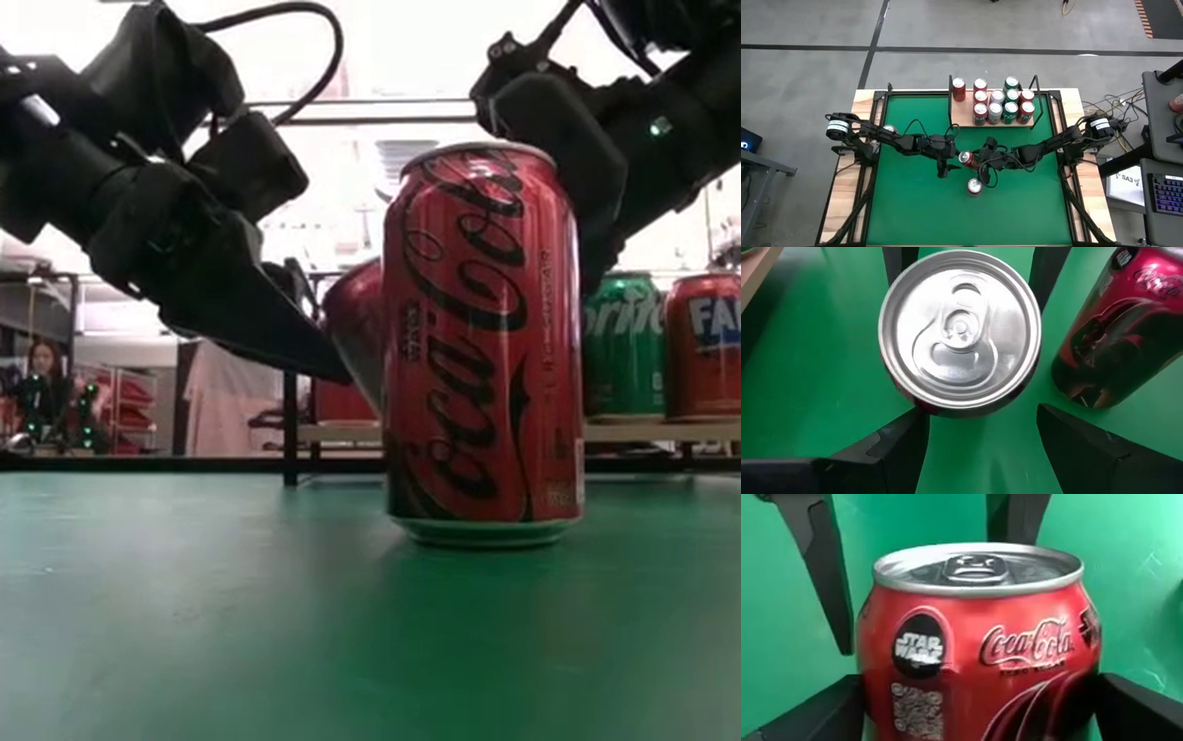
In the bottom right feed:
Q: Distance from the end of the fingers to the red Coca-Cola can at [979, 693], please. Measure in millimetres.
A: 27 mm
